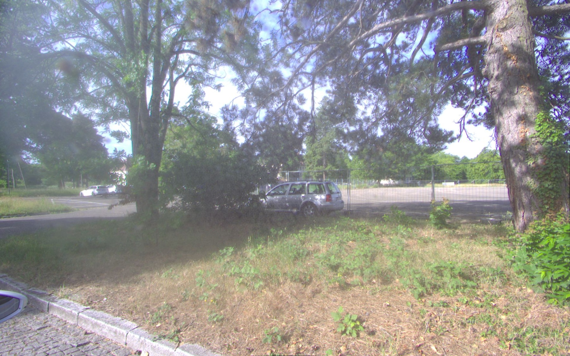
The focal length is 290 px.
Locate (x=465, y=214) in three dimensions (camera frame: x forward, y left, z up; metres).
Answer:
(12.33, -7.62, -1.28)

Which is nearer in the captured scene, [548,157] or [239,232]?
[548,157]

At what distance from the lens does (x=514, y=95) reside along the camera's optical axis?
4.83 metres

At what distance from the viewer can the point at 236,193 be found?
9.50 m

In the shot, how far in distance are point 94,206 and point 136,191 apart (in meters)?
19.2

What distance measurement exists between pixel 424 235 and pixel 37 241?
28.3ft

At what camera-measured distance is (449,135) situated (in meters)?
10.9

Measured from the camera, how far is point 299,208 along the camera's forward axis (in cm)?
1155

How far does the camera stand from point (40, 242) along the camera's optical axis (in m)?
6.23

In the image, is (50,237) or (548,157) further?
(50,237)

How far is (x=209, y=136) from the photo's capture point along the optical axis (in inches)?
428

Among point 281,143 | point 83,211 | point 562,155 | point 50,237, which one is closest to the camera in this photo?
point 562,155

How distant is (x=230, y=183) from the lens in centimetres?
813

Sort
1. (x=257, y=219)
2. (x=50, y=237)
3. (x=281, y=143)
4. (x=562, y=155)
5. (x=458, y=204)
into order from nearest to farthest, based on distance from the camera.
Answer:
(x=562, y=155), (x=50, y=237), (x=257, y=219), (x=281, y=143), (x=458, y=204)

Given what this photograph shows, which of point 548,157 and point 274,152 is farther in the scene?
point 274,152

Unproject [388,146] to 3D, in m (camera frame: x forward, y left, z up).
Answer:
(11.82, -4.18, 1.44)

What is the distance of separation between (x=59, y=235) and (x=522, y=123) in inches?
388

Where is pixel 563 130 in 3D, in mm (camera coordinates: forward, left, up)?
(4408, -4199, 763)

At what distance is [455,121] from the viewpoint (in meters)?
9.54

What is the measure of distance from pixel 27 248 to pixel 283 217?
6.57 m

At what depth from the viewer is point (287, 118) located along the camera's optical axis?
9.05m

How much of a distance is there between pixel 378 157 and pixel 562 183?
7729mm

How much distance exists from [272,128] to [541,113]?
19.8ft
